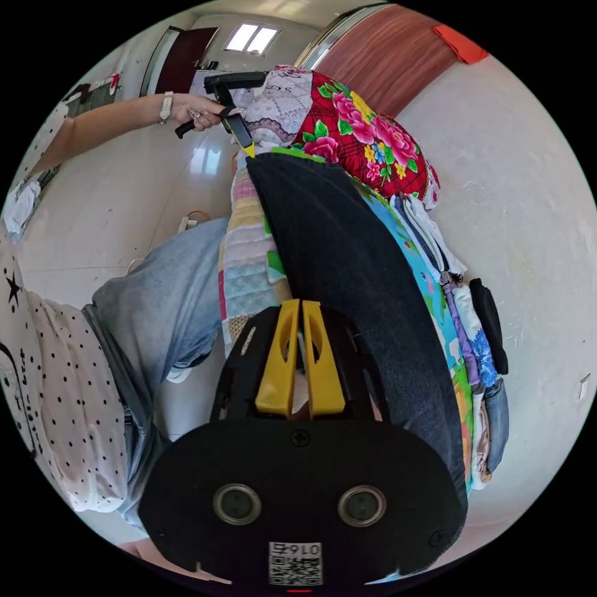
**Question:** From the camera, how far is the spot at (200, 211)? Tell me briefly.
**Answer:** Close to 105.9 centimeters.

**Question:** Quick check: how far is the spot at (336, 390) from the spot at (455, 270)? Tell me briefly.
**Answer:** I'd say 91.5 centimeters.

**Question:** Please compare the spot at (166, 276) and the spot at (455, 270) and say which is nearer to the camera. Tell me briefly.
**Answer:** The spot at (166, 276), I think.

**Question:** What is the Euclidean distance between the spot at (156, 363) and the spot at (424, 349)? Tell me briefly.
**Answer:** Approximately 62.4 centimeters.

**Question:** How far does the camera sit from the spot at (336, 390)? Tell me briefly.
**Answer:** Close to 6.4 centimeters.

**Question:** How far away does the spot at (156, 363) sit from the point where this was shot? Tell me briefly.
**Answer:** Roughly 32.6 centimeters from the viewpoint.

**Question:** how far between the spot at (210, 242) and the spot at (200, 211)
Tell me briefly.
**Answer:** Looks like 97.6 centimeters.

**Question:** depth of the spot at (210, 242) relative to the spot at (424, 349), how much more
Tell me briefly.
**Answer:** 8.8 centimeters.

